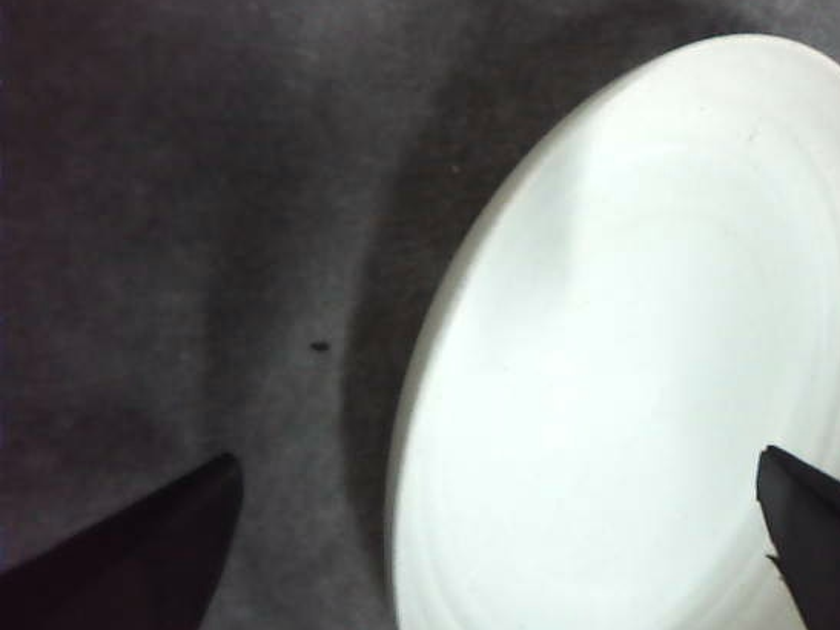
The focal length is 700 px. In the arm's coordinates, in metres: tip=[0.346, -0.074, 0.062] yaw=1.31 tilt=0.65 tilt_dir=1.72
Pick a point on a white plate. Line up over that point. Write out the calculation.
White plate: at (661, 364)
Spot straight below the gripper: (397, 414)
Offset right in the image ≈ 0.086 m
Offset up in the image ≈ 0.001 m
Image right, in the arm's axes = (cos(yaw), sin(yaw)) = (cos(1.31), sin(1.31)) = (0.258, 0.966)
Image up, in the arm's axes = (-sin(yaw), cos(yaw)) = (-0.966, 0.258)
Move = offset right * image right + offset up * image up = 0.086 * (0.258, 0.966) + 0.001 * (-0.966, 0.258) = (0.021, 0.083) m
Target = tip + move = (0.346, -0.074) + (0.021, 0.083) = (0.367, 0.009) m
Distance to move = sqrt(0.021^2 + 0.083^2) = 0.086 m
Already lined up (within 0.02 m)? 0.086 >= 0.02, so no
